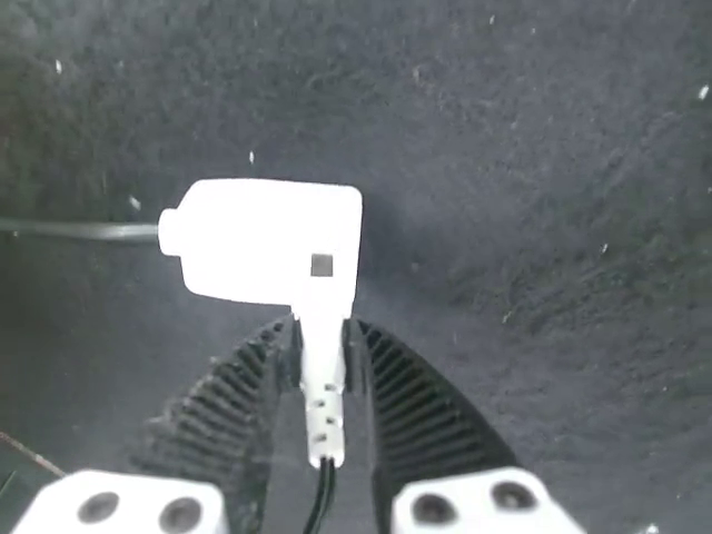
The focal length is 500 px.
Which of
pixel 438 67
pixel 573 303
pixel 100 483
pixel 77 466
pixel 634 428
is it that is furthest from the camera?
pixel 77 466

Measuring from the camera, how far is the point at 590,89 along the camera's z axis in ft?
0.391

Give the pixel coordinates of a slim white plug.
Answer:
(324, 389)

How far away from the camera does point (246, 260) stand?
0.443ft

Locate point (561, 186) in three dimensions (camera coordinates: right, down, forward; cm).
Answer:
(5.6, -1.9, 13.4)

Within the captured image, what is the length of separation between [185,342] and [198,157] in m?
0.072

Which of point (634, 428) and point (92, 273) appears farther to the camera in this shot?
point (634, 428)

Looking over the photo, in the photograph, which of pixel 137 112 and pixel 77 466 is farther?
pixel 77 466

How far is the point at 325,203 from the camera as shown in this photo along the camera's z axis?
0.436 feet

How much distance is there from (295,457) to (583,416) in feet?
0.373

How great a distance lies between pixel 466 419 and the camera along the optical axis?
0.092 meters

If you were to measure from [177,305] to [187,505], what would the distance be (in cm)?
10.2

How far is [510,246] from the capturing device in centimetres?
14.5

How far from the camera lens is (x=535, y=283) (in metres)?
0.152

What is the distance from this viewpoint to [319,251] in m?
0.130

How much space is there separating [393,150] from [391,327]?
0.062 m

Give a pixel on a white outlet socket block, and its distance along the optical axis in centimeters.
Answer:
[268, 238], 13.2 centimeters

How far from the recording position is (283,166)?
13.7 cm

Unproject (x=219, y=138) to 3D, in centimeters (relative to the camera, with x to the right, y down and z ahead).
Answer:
(-3.4, -3.2, 13.4)
